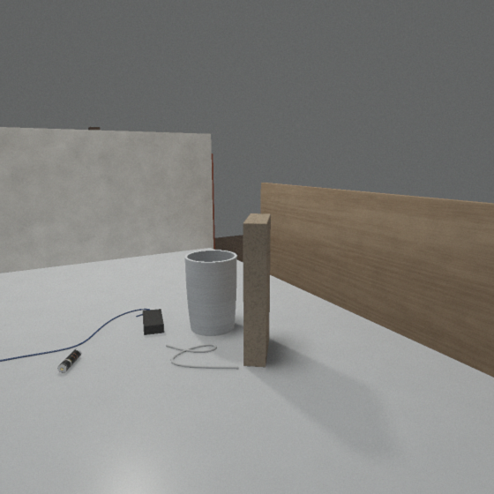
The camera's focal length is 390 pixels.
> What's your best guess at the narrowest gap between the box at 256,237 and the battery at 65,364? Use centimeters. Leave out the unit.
26
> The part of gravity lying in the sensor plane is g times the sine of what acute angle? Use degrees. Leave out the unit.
77
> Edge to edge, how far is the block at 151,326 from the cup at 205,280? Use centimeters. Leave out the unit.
5
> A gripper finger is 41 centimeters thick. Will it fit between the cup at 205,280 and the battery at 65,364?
Nope.
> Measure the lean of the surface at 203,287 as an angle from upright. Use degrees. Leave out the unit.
1
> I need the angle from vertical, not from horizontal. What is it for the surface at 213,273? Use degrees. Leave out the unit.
0
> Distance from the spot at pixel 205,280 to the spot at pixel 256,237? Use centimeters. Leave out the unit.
17
